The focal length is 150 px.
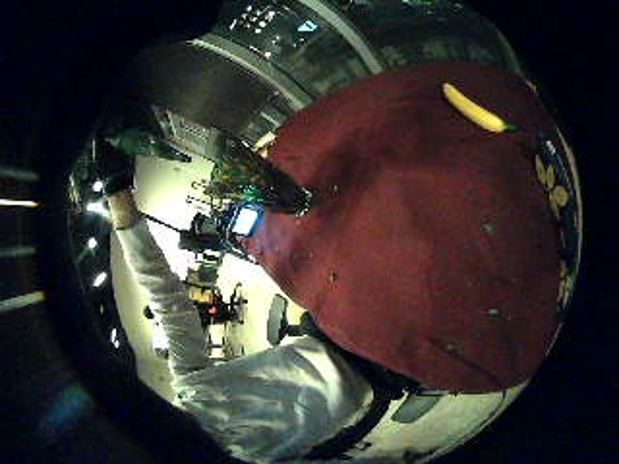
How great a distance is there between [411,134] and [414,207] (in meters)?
0.160

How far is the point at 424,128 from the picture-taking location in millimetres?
224

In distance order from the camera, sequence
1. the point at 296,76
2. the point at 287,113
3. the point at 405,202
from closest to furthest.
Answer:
the point at 405,202
the point at 296,76
the point at 287,113

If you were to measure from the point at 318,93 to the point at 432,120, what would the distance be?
146.0cm

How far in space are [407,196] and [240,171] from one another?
31.0 cm

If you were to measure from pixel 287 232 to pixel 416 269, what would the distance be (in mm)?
316

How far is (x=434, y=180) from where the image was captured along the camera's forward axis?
19.1 cm

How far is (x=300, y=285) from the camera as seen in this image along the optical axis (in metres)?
0.316

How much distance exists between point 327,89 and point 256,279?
1.998 m

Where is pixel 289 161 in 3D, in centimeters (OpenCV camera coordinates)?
(-8.9, -19.2, 55.2)

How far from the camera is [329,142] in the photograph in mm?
420

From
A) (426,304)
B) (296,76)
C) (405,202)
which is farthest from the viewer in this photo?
(296,76)

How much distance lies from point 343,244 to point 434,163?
0.217 meters

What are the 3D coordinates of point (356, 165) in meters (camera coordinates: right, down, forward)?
(0.098, -0.102, 0.315)

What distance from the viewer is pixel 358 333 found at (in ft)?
0.647

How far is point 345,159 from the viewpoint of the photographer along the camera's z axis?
13.65 inches

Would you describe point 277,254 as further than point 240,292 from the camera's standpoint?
No

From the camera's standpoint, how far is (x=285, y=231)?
1.354 feet

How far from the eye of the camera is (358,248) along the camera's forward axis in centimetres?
25.1

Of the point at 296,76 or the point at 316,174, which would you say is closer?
the point at 316,174

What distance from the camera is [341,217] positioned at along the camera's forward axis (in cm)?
29.9

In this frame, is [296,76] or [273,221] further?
[296,76]

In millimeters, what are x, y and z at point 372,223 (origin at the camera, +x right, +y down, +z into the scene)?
(104, 21, 248)
